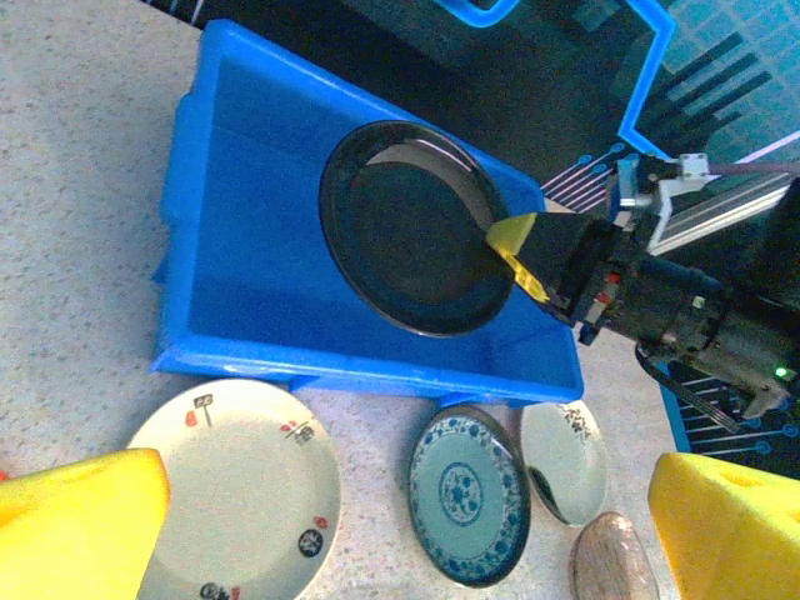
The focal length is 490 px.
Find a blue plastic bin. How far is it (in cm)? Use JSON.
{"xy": [259, 303], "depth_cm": 37.6}
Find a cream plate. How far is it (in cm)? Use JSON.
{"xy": [248, 531], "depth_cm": 31.7}
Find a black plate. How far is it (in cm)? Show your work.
Position in the image: (409, 205)
Endpoints: (337, 148), (499, 309)
Span in pixels = √((499 − 337)² + (309 − 148)²) = 228 px
Physical span ≈ 14.8 cm
Distance from the camera = focal length × physical span ÷ span in pixels = 490 × 14.8 ÷ 228 = 31.8 cm
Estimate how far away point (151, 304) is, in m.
0.33
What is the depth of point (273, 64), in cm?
36.2
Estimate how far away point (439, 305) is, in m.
0.32
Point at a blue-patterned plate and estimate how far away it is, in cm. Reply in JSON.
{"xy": [468, 481], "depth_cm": 44.6}
